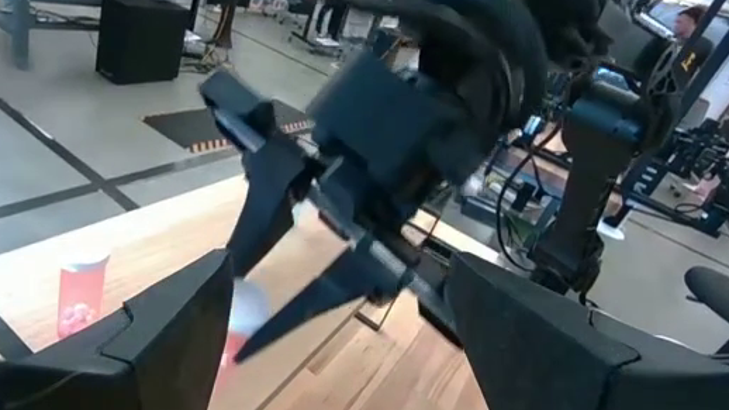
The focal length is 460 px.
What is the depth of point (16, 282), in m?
0.30
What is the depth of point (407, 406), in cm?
49.2
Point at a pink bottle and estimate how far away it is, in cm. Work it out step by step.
Location: (82, 295)
Edges: (58, 294), (102, 297)
Size in pixels = sqrt((102 - 58)^2 + (297 - 294)^2) = 44 px
Real size ≈ 2.4 cm
Depth = focal length * real size / size in pixels = 460 * 2.4 / 44 = 25.1 cm
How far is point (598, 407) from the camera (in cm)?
6.2
